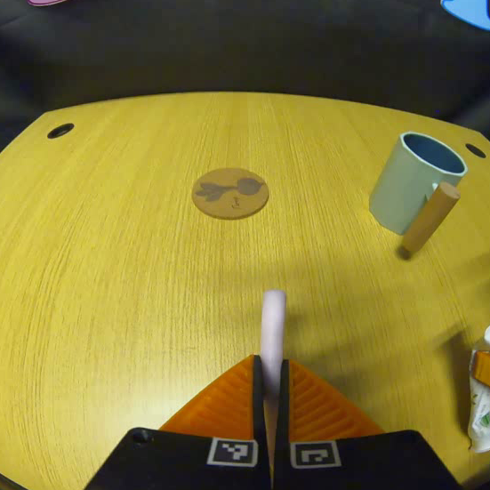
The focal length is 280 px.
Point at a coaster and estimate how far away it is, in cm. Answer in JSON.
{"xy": [230, 192], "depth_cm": 25.9}
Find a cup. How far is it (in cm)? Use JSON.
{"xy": [413, 181], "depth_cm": 21.5}
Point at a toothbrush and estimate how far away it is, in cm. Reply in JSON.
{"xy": [273, 324], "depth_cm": 13.4}
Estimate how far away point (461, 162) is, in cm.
20.9
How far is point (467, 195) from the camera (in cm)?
33.5
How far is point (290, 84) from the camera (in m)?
0.410
